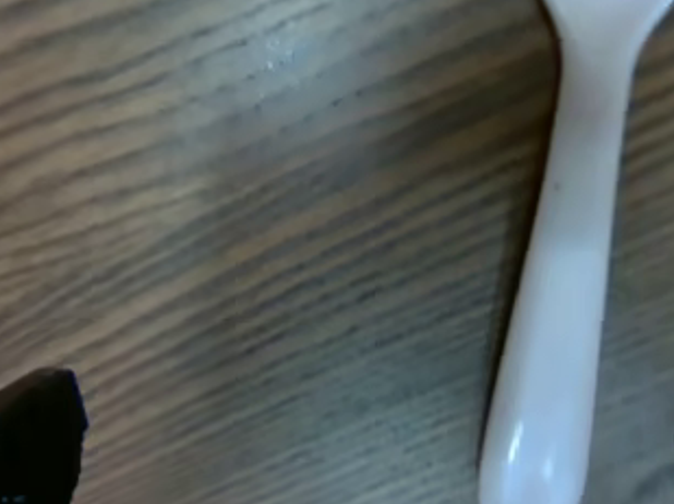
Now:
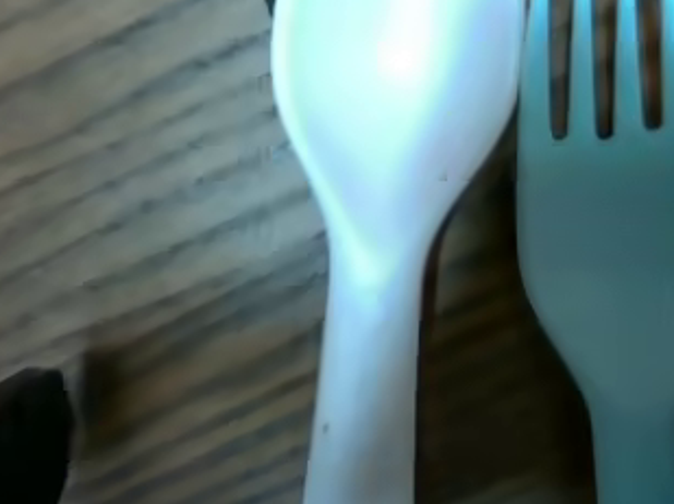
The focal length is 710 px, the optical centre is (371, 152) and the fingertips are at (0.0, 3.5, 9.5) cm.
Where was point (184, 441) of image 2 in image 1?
[427, 208]
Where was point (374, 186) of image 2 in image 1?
[605, 8]
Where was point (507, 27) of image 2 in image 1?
out of view
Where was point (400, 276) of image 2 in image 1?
[618, 76]
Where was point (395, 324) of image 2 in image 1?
[613, 111]
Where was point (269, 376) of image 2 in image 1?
[490, 162]
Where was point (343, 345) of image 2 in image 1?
[573, 128]
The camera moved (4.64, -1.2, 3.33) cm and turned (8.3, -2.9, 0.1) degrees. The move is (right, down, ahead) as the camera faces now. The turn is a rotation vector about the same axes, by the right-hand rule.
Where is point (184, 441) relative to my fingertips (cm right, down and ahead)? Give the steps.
In image 1: (427, 208)
Lens distortion: small
Without the rotation = (427, 208) rotated by (-8.3, 2.9, -0.1) degrees = (465, 314)
Shift in x = 465 - 184 = 281 px
Pixels from centre = 465 - 371 = 94 px
Depth = (focal length * move right - pixels from centre * move ahead) / shift = (710 * 4.64 - 94 * 3.33) / 281 = (3294.4 - 313.02) / 281 = 2981.38 / 281 = 10.6 cm
Right of the camera = (x - centre x) * depth / focal length = (184 - 371) * 10.6 / 710 = -2.8 cm
Down from the camera = (y - centre y) * depth / focal length = (441 - 152) * 10.6 / 710 = 4.3 cm
Offset = (right, down, depth) - fingertips = (-2.8, 4.3, 10.6) - (0.0, 3.5, 9.5) = (-2.8, 0.8, 1.1) cm
Between the fingers? maybe
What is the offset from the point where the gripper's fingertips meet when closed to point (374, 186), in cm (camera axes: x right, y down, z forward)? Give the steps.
In image 1: (605, 8)
Lens distortion: small
Without the rotation = (605, 8) rotated by (-8.3, 2.9, -0.1) degrees = (641, 111)
Shift in x = 641 - 374 = 267 px
Pixels from centre = 641 - 371 = 270 px
Depth = (focal length * move right - pixels from centre * move ahead) / shift = (710 * 4.64 - 270 * 3.33) / 267 = (3294.4 - 899.1) / 267 = 2395.3 / 267 = 9.0 cm
Right of the camera = (x - centre x) * depth / focal length = (374 - 371) * 9.0 / 710 = 0.0 cm
Down from the camera = (y - centre y) * depth / focal length = (186 - 152) * 9.0 / 710 = 0.4 cm
Offset = (right, down, depth) - fingertips = (0.0, 0.4, 9.0) - (0.0, 3.5, 9.5) = (0.0, -3.1, -0.5) cm
Between the fingers? no
